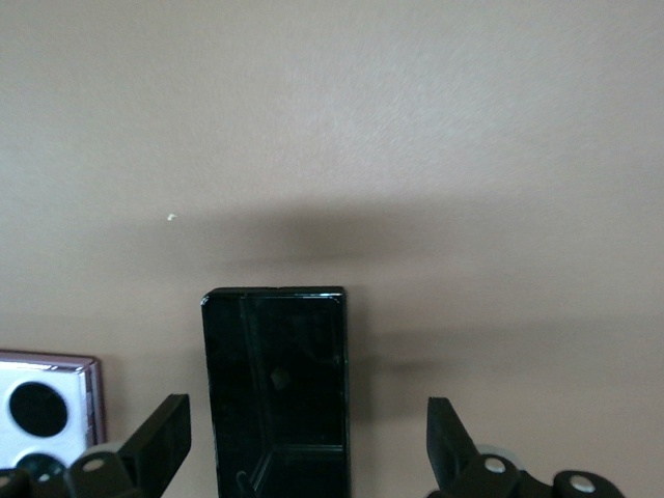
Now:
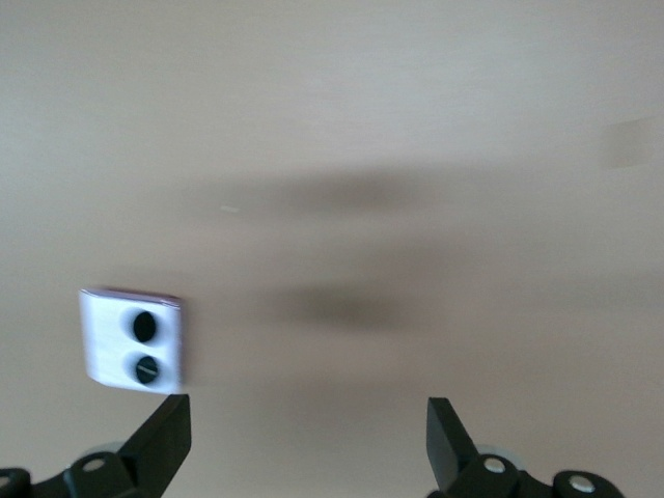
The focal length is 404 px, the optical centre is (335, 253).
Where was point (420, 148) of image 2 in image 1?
[474, 114]
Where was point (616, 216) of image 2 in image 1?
out of view
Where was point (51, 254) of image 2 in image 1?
out of view
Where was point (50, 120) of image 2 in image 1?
out of view
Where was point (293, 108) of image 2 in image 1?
[274, 61]
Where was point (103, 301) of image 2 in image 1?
out of view
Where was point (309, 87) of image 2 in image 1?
[299, 27]
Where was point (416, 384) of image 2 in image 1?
hidden
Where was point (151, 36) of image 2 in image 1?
out of view
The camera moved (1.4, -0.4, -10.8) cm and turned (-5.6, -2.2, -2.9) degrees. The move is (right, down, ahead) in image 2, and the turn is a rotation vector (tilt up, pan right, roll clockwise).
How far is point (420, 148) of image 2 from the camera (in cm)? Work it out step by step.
In image 1: (474, 114)
Lens distortion: small
Without the rotation = (474, 114) rotated by (5.6, 2.2, 2.9) degrees = (506, 74)
Disparity in x = 506 − 420 = 86 px
Pixels from centre = 506 − 335 = 171 px
Depth = (focal length × move right − pixels from centre × move ahead) / disparity = (404 × 1.4 − 171 × (-10.8)) / 86 = (565.6 − (-1846.8)) / 86 = 2412.4 / 86 = 28.1 cm
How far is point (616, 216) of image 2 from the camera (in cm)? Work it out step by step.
In image 1: out of view, so can't triangulate
Depth ≈ 27.7 cm
